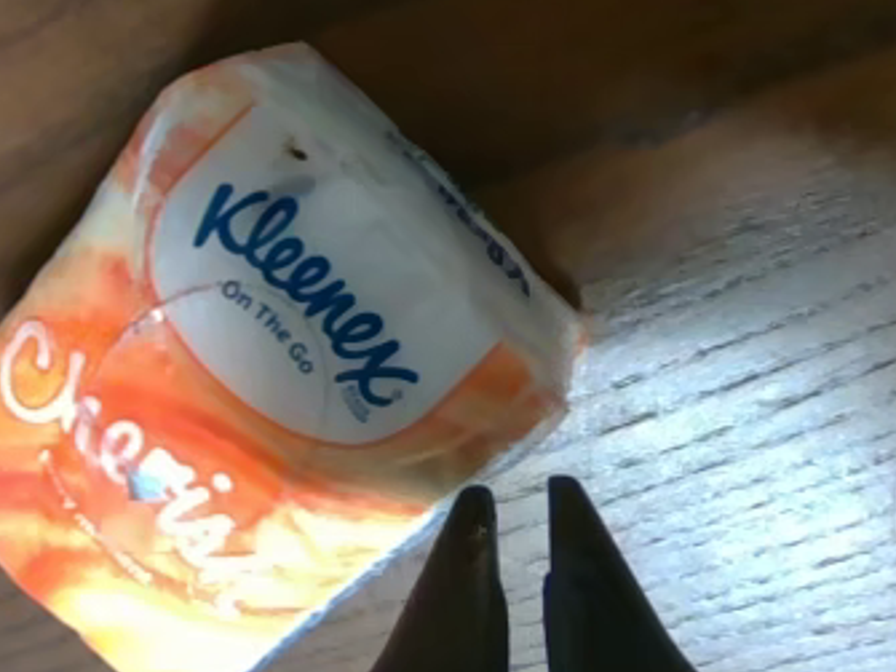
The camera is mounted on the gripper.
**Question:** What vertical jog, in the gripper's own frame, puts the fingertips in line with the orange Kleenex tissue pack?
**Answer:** Offset is 0.6 inches up.

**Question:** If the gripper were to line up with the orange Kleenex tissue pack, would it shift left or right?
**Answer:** Confirmed: left.

